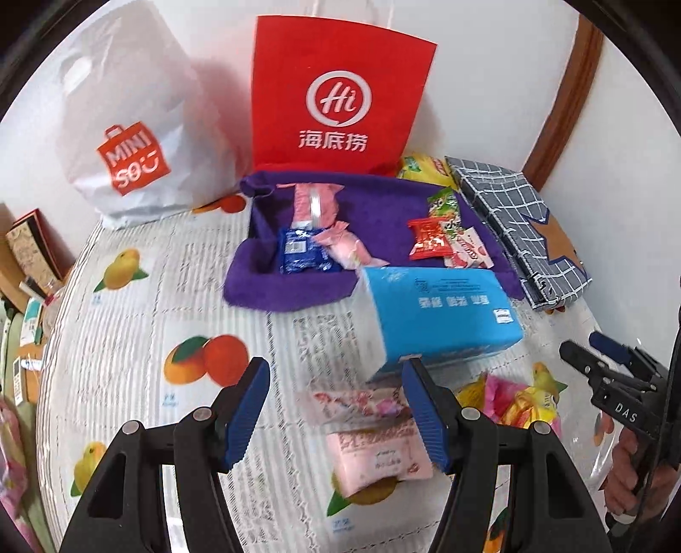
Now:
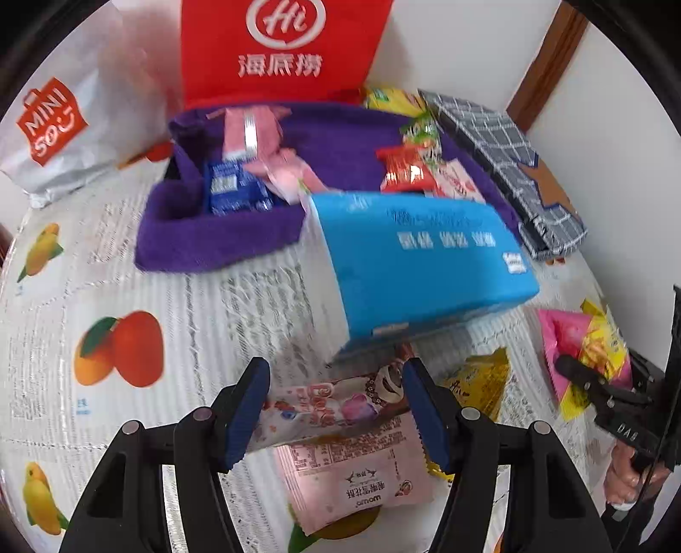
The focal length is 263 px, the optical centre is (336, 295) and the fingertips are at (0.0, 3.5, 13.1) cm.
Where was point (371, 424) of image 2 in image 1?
[395, 420]
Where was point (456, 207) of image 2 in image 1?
[463, 276]
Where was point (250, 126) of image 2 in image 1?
[315, 201]
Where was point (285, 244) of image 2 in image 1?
[341, 298]
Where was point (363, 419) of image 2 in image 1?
[390, 414]
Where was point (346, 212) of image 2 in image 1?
[387, 282]
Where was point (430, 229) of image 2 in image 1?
[441, 294]
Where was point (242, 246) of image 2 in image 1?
[311, 298]
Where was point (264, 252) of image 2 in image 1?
[326, 302]
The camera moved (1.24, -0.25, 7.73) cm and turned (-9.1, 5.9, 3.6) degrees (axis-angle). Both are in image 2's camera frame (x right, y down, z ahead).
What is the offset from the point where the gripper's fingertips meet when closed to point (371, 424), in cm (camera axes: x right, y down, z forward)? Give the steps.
In image 1: (395, 420)
Lens distortion: too large to triangulate
Depth ≈ 13.0 cm
Right of the camera ≈ 1.9 cm
Down from the camera ≈ 7.0 cm
Offset = (right, down, depth) − fingertips = (1.9, 7.0, 13.0) − (0.0, 3.5, 13.1) = (1.9, 3.5, -0.1) cm
Between the fingers? no
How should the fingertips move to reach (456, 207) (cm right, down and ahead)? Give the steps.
In image 1: (463, 276)
Lens distortion: large, but it mostly cancels out here
With the camera's turn undone = (463, 276) rotated by (9.1, -5.9, -3.6) degrees = (431, 228)
Disparity in x = 431 − 456 = -25 px
Pixels from centre = 431 − 336 = 95 px
Depth = (focal length × move right − pixels from centre × move ahead) / disparity = (263 × 1.24 − 95 × 7.73) / (-25) = (326.12 − 734.35) / (-25) = -408.23 / (-25) = 16.3 cm
Right of the camera ≈ 8.5 cm
Down from the camera ≈ -6.2 cm
Offset = (right, down, depth) − fingertips = (8.5, -6.2, 16.3) − (0.0, 3.5, 13.1) = (8.5, -9.7, 3.2) cm
Between the fingers? no
